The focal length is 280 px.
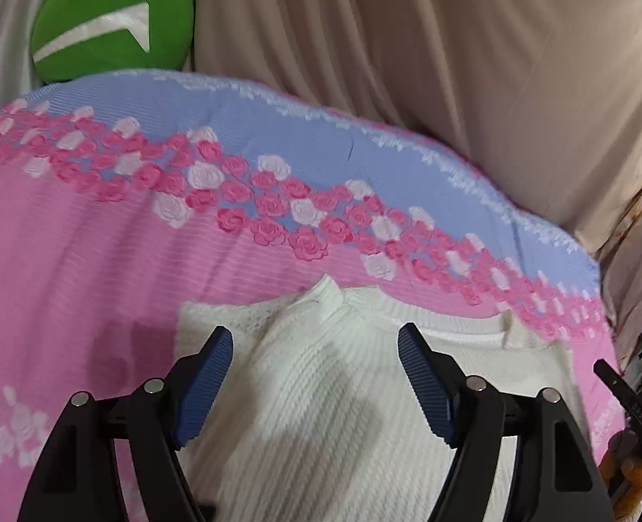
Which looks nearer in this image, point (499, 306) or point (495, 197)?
point (499, 306)

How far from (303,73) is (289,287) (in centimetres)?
45.1

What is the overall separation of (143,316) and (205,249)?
0.071 meters

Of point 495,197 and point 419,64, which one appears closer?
point 419,64

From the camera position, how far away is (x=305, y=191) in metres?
0.289

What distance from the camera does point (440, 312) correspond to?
0.851 ft

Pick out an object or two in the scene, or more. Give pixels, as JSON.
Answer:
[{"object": "small white knitted sweater", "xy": [329, 414]}, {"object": "pink rose-patterned bedspread", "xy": [62, 252]}, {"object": "green cushion", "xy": [112, 41]}]

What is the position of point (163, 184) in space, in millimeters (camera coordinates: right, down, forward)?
(-142, -68, 219)

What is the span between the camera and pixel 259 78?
45.5 centimetres

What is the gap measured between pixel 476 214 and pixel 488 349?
258 millimetres

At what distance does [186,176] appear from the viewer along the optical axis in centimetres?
23.4

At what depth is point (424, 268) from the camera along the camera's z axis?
0.290 metres

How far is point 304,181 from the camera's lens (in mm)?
300

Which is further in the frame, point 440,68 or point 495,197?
point 495,197

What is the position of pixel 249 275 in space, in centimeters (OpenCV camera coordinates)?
(-5.3, 1.1, 20.4)

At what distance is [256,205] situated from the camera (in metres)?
0.250

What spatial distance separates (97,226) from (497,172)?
69.6 cm

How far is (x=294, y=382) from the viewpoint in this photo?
14.0cm
